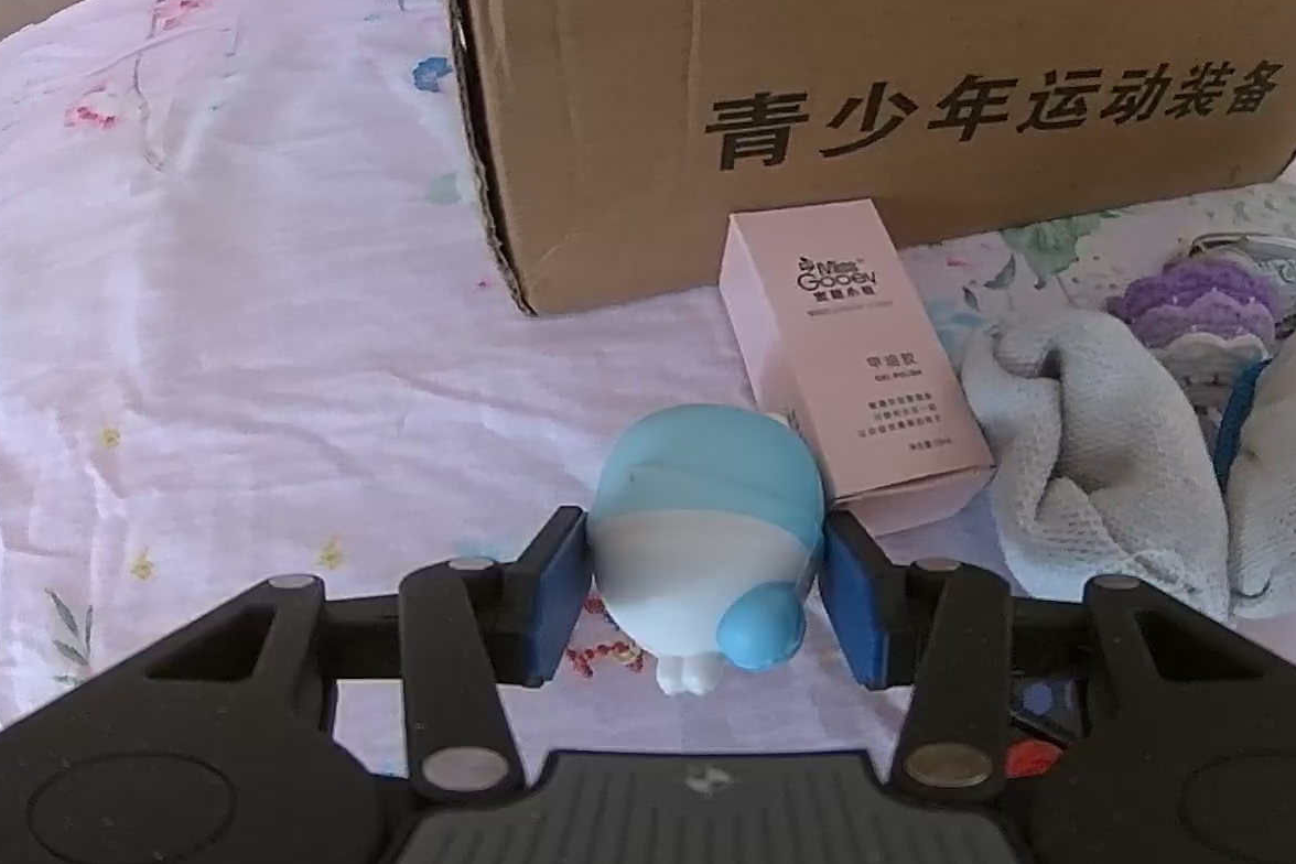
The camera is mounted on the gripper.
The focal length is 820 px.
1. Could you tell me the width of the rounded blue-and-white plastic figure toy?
1.5 inches
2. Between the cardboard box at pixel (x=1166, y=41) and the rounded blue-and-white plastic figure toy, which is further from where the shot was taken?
the cardboard box
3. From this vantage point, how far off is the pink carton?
7.0 inches
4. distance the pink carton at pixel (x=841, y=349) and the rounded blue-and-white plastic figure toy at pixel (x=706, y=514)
2.4 inches
